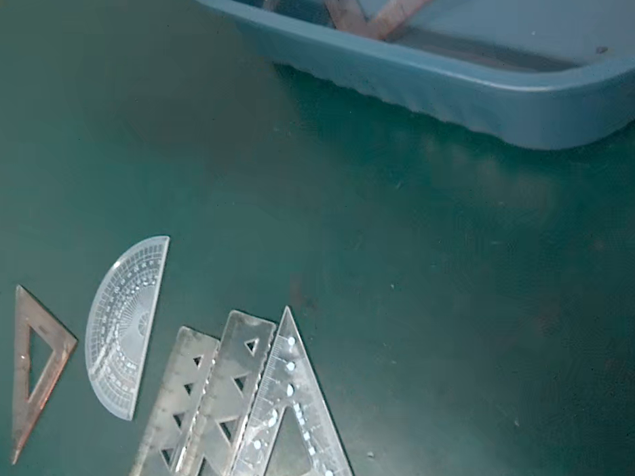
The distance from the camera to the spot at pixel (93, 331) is 292mm.
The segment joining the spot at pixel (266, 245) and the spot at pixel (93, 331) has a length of 136mm.
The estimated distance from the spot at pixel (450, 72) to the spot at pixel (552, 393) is 123mm.
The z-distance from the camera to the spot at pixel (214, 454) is 228mm.
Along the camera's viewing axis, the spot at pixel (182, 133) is 320mm out.
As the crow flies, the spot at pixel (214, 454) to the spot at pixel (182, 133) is 200mm.
